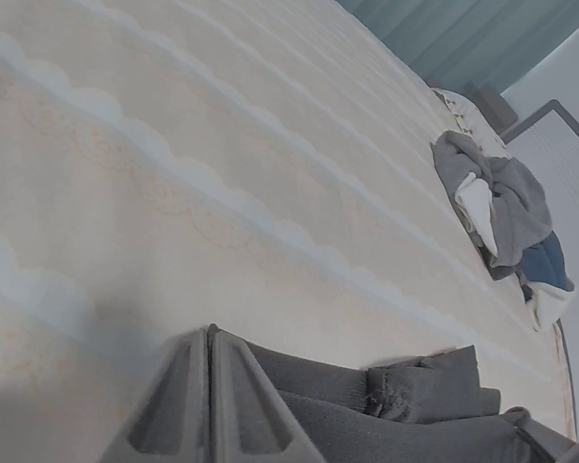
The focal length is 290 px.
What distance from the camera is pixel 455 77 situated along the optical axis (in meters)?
1.445

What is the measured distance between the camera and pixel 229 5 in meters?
0.241

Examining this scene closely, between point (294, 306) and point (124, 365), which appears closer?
point (124, 365)

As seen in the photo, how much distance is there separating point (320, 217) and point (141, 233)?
10.6 centimetres

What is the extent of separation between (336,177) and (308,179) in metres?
0.033

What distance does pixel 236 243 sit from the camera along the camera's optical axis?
12.5 cm

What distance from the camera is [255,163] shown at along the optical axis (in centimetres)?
15.6

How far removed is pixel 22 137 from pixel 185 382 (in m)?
0.100

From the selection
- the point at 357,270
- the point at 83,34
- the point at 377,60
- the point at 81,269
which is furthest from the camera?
the point at 377,60

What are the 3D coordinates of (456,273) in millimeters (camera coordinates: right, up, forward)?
(173, -46, 299)

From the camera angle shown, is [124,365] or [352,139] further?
[352,139]

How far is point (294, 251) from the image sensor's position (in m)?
0.148

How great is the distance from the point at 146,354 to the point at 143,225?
0.045 m

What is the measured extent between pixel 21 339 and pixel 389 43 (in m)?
1.673

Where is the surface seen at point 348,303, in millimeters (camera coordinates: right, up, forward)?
(32, -38, 160)

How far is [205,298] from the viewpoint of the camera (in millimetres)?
105

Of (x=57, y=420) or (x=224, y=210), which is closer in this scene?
(x=57, y=420)

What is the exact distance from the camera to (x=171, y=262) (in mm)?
101

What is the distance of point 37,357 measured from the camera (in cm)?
6.0

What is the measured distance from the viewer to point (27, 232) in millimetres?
68

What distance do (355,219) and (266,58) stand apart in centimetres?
15.4

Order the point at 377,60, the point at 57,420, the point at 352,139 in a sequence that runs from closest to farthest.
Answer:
the point at 57,420
the point at 352,139
the point at 377,60

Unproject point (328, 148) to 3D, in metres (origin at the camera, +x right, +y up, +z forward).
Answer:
(0.031, 0.062, 0.222)
